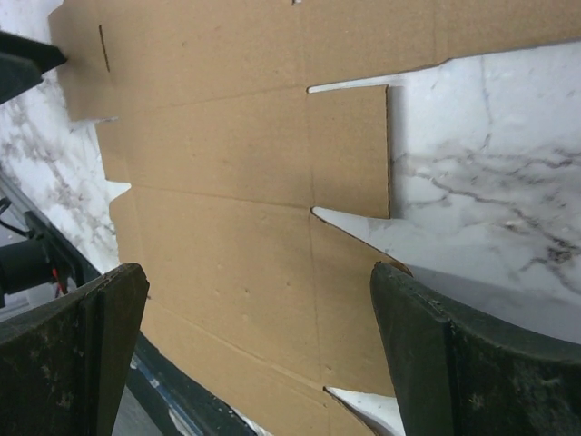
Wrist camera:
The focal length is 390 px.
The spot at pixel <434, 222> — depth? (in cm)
It's 13.4 cm away.
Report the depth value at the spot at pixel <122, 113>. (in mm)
267 mm, roughly.
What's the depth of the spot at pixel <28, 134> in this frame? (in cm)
It's about 45.7 cm away.
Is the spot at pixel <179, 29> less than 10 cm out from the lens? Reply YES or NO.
NO.
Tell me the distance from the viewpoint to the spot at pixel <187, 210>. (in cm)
It's 23.8 cm away.
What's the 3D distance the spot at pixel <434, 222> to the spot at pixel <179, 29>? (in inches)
Somewhere around 6.3 in.
